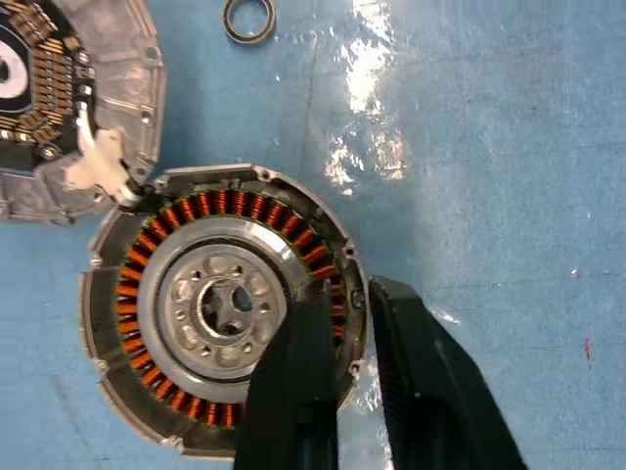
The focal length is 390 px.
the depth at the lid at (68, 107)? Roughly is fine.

5 in

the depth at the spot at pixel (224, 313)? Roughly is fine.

5 in

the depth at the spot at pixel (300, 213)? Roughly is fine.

4 in

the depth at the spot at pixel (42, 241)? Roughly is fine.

6 in

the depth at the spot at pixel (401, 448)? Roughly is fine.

3 in

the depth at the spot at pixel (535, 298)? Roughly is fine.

6 in

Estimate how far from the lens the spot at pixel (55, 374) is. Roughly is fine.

7 in

